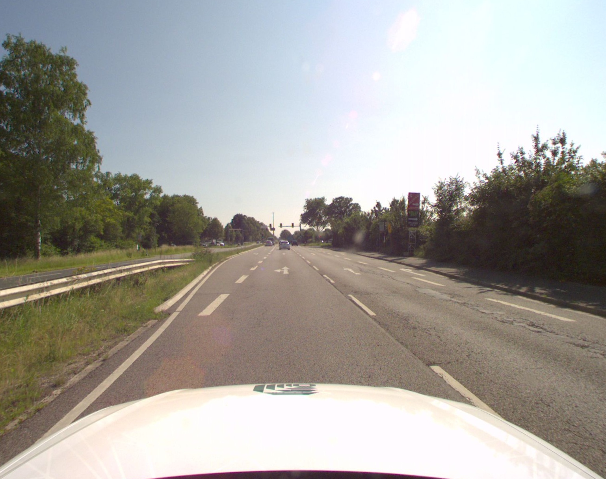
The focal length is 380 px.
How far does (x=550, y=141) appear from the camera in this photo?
1688 cm

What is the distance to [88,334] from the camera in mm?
6529

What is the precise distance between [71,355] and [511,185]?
18.3m

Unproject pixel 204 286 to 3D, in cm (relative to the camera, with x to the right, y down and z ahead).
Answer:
(-348, 164, 1319)

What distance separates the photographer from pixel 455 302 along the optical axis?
32.9 feet

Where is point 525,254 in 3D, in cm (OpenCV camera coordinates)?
(845, 56, 1521)

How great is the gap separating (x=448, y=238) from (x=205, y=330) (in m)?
22.1

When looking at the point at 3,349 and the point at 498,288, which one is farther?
the point at 498,288

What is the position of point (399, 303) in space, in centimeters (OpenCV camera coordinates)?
(235, 156, 961)

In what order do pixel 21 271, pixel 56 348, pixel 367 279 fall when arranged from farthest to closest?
1. pixel 21 271
2. pixel 367 279
3. pixel 56 348

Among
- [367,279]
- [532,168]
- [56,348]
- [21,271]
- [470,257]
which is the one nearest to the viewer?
[56,348]

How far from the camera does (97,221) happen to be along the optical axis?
5315 centimetres

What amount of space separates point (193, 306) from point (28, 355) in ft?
14.2

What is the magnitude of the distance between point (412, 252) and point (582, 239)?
20.1 m

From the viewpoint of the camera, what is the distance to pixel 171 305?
9257 mm

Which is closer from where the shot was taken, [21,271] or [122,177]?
[21,271]

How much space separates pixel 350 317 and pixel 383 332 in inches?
54.8

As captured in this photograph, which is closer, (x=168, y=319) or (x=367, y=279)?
(x=168, y=319)

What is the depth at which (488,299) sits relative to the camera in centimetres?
1056

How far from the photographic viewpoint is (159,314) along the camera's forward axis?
8128mm

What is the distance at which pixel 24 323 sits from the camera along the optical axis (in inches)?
246

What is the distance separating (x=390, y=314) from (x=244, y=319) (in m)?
3.05

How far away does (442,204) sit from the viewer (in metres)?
25.9
